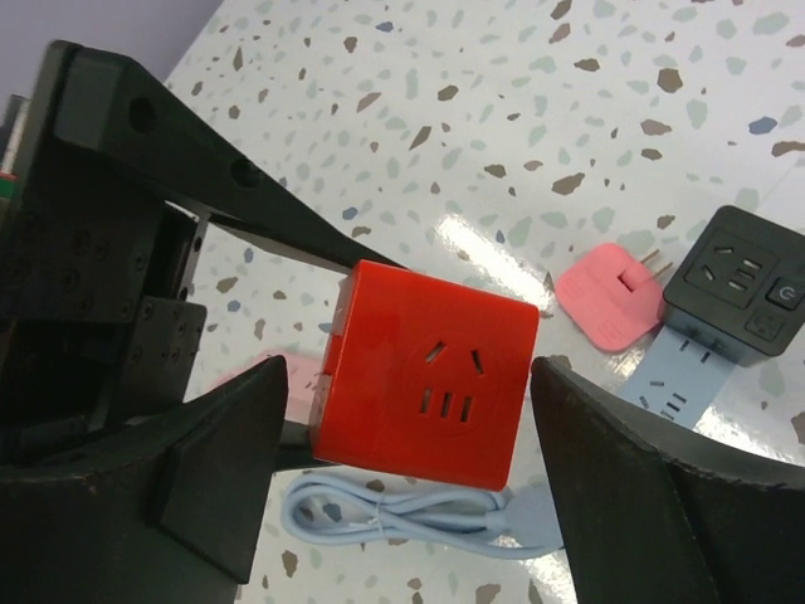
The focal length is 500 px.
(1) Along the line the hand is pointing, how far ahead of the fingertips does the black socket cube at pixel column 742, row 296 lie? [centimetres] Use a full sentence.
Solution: To be level with the black socket cube at pixel column 742, row 296, the gripper must still advance 7.5 cm.
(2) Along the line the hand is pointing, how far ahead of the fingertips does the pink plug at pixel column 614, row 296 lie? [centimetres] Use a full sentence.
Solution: To be level with the pink plug at pixel column 614, row 296, the gripper must still advance 13.4 cm.
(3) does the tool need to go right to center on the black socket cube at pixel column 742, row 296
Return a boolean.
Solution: True
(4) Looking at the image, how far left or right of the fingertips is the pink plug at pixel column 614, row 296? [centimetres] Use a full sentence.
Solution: Measured left/right from the fingertips, the pink plug at pixel column 614, row 296 sits 13.5 cm right.
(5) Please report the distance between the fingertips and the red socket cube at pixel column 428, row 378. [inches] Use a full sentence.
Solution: Right now, the red socket cube at pixel column 428, row 378 is 0.3 in from the gripper tips.
